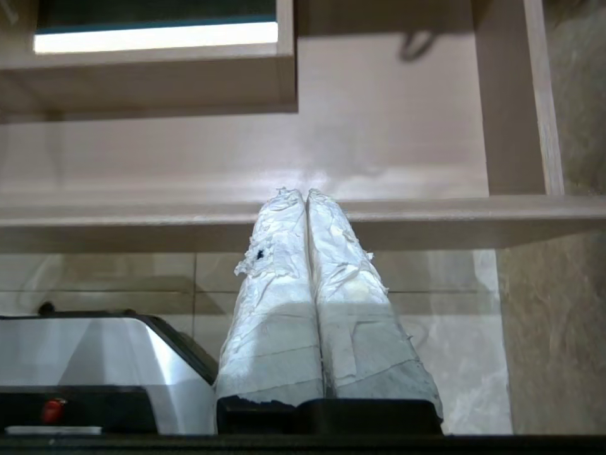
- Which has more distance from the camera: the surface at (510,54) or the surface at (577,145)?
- the surface at (577,145)
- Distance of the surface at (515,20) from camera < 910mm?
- yes
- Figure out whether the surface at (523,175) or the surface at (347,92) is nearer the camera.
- the surface at (523,175)
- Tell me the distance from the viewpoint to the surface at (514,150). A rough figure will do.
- about 433mm
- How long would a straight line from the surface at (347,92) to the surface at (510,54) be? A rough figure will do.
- about 173mm
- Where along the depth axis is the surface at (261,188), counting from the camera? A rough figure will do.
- about 470mm
